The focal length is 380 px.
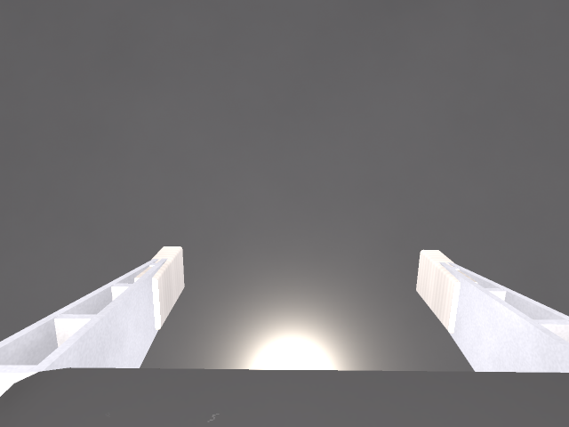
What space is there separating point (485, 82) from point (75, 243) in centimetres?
24.7

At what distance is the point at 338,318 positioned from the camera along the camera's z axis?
0.190 m

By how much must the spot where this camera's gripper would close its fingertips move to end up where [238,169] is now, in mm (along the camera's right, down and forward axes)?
(-33, -50, 36)

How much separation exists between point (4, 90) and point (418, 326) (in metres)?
0.271

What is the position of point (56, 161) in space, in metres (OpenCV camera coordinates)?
(-0.130, -0.030, 0.214)

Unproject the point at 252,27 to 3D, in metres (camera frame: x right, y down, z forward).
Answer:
(-0.019, -0.114, 0.230)

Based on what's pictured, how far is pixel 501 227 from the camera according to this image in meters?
0.198

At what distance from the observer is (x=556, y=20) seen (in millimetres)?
224

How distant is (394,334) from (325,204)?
0.075 metres

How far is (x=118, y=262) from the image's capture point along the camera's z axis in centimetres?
20.0

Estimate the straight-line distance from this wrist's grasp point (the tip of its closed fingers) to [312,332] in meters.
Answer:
0.038

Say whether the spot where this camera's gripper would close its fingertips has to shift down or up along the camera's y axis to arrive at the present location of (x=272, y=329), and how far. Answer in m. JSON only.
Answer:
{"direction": "down", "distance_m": 0.033}

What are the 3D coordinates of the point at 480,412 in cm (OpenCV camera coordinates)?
(3.0, 3.0, 5.7)

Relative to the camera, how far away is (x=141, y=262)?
0.656 feet

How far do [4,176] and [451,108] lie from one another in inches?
10.10

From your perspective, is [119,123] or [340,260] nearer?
[340,260]

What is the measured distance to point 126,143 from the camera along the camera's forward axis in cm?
21.5

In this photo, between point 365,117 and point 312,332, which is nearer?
point 312,332

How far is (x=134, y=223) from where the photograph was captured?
205 mm

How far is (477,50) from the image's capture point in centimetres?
22.1

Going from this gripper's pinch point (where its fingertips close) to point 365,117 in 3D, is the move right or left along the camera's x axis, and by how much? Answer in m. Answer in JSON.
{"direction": "right", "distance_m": 0.039}

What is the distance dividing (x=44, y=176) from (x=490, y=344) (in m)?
0.229

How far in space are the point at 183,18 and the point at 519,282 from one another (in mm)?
243

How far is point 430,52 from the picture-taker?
222 millimetres

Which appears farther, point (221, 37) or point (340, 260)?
point (221, 37)
